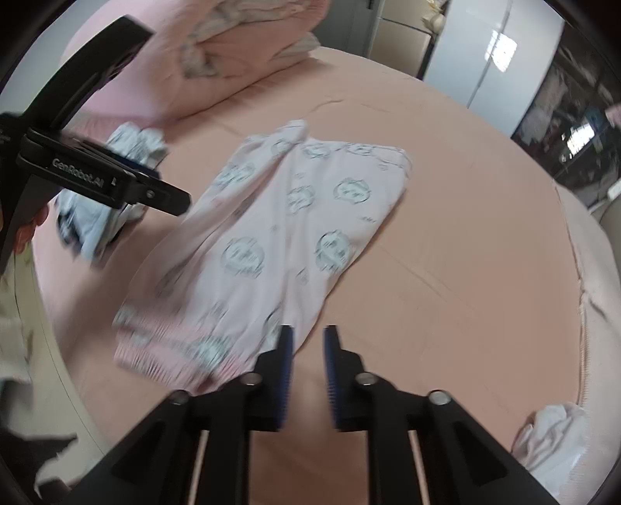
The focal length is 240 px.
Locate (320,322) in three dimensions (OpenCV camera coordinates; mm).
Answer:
(8, 51, 207)

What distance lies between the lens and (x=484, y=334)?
0.215 m

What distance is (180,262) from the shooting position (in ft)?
0.663

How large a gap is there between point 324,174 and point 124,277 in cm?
26.2

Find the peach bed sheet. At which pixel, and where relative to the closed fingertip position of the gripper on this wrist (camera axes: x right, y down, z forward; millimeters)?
[466, 233], offset (219, -81, 156)

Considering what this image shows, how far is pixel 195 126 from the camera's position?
336 mm

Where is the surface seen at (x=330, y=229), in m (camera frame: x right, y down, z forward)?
(0.019, -0.036, 0.238)

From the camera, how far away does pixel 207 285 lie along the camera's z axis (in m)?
0.197

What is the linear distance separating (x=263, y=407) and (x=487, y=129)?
1005 millimetres

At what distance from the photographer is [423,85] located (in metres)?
0.671

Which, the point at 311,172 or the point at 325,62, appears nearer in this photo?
the point at 311,172

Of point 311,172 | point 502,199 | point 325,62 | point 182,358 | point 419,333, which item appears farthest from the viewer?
point 325,62

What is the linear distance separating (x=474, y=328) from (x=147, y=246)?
38.2 cm

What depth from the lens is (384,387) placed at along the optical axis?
0.237 ft

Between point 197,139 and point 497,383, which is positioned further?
point 197,139

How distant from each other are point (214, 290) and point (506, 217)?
481mm

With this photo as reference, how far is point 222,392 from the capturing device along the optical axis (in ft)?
0.227

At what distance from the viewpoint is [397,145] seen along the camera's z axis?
36.5cm

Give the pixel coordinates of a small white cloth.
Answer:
(555,435)
